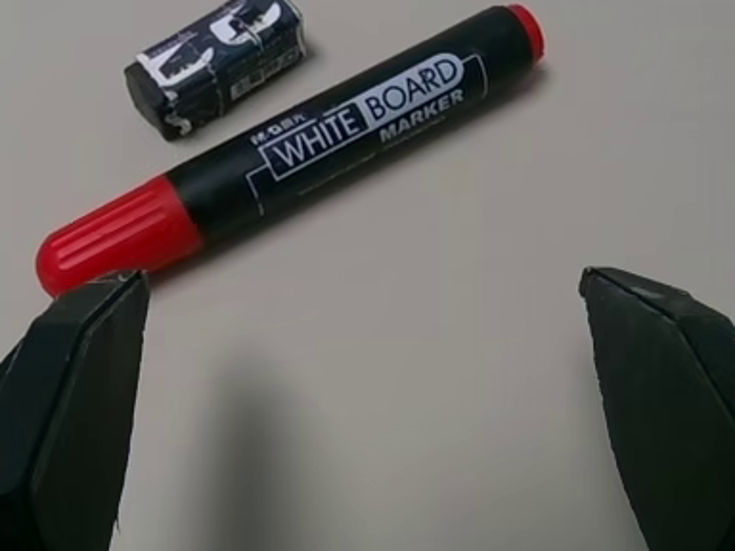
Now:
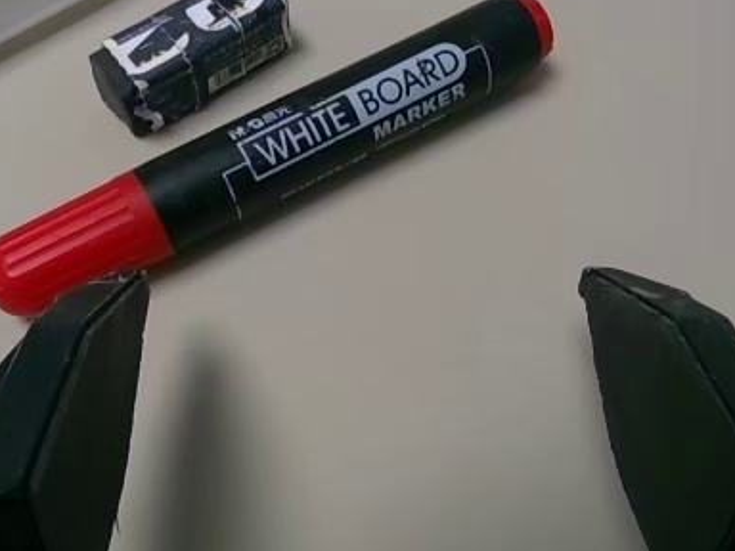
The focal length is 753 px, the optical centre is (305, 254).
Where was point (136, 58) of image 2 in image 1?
[166, 71]
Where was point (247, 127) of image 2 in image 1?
[267, 132]
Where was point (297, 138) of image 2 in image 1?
[312, 142]
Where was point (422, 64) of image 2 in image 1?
[423, 72]
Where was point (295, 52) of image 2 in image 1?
[309, 60]
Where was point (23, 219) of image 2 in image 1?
[68, 217]
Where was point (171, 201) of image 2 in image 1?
[200, 201]
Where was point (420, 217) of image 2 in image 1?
[423, 210]
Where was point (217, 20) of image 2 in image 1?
[238, 34]
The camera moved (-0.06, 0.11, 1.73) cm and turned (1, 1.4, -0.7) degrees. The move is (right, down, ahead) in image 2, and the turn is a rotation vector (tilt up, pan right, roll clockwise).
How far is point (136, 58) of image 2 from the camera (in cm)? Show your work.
In image 1: (166, 71)
Lens distortion: small
Corrected for the turn = (166, 71) rotated by (-1, -1.4, 0.7) degrees = (150, 82)
Shift in y = 82 - 58 = 24 px
Pixels from centre = 82 - 254 = -172 px
Depth = (focal length * move down - pixels from centre * move ahead) / shift = (753 * 0.11 - (-172) * 1.73) / 24 = (82.83 - (-297.56)) / 24 = 380.39 / 24 = 15.8 cm
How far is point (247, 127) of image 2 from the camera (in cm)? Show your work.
In image 1: (267, 132)
Lens distortion: small
Corrected for the turn = (267, 132) rotated by (-1, -1.4, 0.7) degrees = (250, 145)
Shift in y = 145 - 127 = 18 px
Pixels from centre = 145 - 254 = -109 px
Depth = (focal length * move down - pixels from centre * move ahead) / shift = (753 * 0.11 - (-109) * 1.73) / 18 = (82.83 - (-188.57)) / 18 = 271.4 / 18 = 15.1 cm
